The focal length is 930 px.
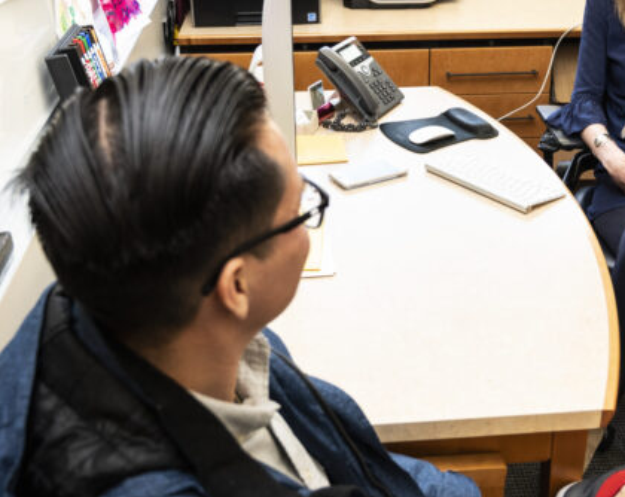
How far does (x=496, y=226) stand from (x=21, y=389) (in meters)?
1.09

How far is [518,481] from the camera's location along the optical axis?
2.14 metres

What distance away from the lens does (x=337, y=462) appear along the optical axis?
1.11 m

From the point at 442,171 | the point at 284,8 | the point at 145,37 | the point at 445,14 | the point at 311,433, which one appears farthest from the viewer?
the point at 445,14

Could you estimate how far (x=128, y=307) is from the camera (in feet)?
2.64

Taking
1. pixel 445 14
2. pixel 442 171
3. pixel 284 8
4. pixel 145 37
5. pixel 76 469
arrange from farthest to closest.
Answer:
1. pixel 445 14
2. pixel 145 37
3. pixel 442 171
4. pixel 284 8
5. pixel 76 469

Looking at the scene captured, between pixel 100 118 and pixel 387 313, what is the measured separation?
754 mm

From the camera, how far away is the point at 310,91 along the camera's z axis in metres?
2.21

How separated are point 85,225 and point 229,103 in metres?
0.16

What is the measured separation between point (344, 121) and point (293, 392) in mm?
1174

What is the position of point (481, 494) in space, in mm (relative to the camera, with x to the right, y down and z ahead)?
(237, 344, 1306)

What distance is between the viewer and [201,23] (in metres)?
3.03

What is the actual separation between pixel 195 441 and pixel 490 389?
0.57 meters

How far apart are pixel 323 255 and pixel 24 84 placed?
22.3 inches

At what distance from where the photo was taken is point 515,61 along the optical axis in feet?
9.67

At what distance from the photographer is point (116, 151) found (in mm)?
754

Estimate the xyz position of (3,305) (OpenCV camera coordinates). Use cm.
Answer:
(-41, 8, 127)

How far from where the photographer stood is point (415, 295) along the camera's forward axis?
4.86ft

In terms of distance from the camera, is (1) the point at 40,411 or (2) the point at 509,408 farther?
(2) the point at 509,408

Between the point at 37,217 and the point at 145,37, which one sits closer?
the point at 37,217

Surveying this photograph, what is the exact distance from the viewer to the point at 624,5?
89.9 inches

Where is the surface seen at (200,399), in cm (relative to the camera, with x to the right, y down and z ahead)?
(-10, 14, 85)
